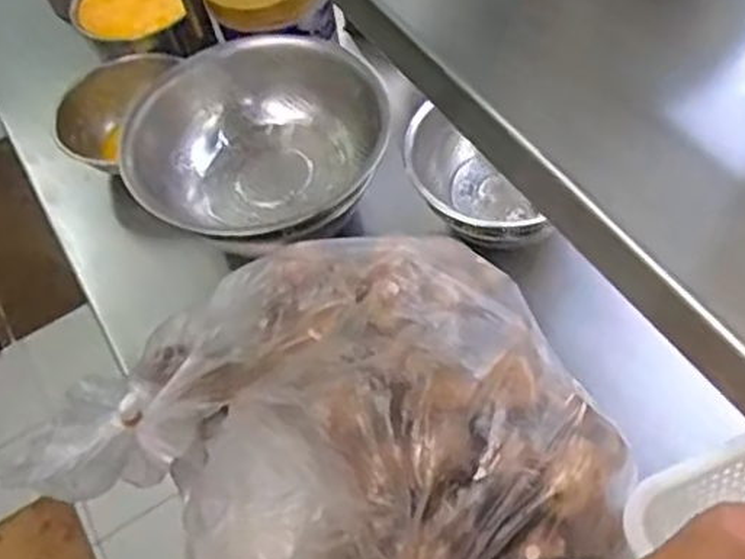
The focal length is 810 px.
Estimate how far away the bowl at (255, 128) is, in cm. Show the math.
Edge pixels: (120, 140), (388, 140)
Real span ≈ 28.2 cm
Span in pixels = 388 − 120 = 268 px
Distance from the camera = focal length × real span ÷ span in pixels = 810 × 28.2 ÷ 268 = 85.2 cm
